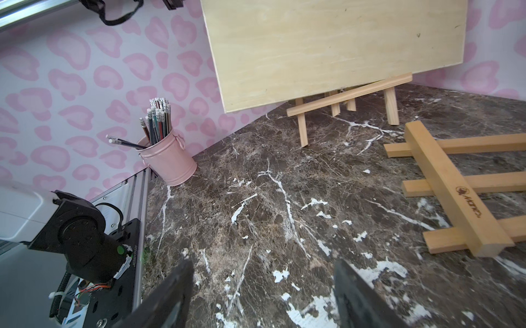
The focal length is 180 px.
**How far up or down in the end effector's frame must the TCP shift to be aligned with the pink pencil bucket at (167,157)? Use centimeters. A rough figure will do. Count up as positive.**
-9

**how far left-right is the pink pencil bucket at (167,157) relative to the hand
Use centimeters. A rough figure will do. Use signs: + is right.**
-22

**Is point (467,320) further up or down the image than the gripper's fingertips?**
down

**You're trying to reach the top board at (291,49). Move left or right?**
right

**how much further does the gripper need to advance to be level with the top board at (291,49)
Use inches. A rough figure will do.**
12

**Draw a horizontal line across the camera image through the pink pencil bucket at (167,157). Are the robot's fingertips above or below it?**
below

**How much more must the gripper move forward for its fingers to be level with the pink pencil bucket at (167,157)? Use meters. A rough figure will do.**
0.32

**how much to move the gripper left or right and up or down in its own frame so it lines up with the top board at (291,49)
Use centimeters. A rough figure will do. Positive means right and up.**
5, 11

